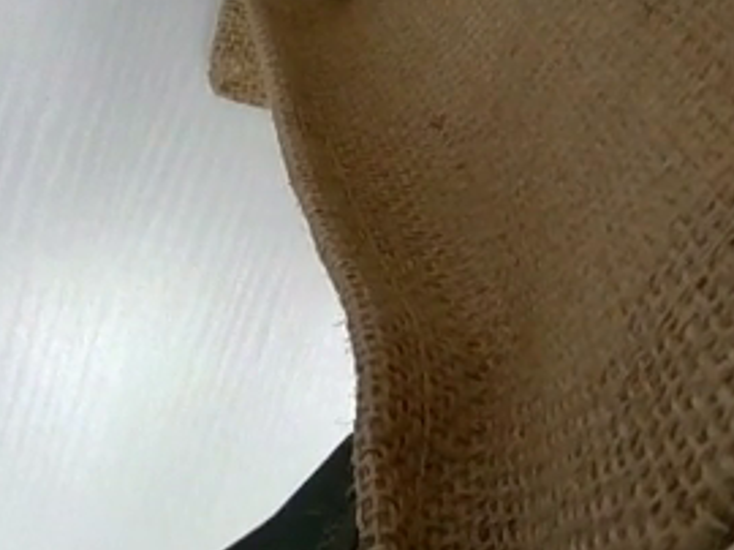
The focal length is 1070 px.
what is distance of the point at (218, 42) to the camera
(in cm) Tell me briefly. It's roughly 28.5 cm from the lens.
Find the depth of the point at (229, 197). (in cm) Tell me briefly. Looks like 30.2 cm.
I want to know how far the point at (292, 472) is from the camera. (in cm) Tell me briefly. That's 33.2 cm.
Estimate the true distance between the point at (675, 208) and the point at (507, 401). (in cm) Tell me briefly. My estimate is 2.9 cm.
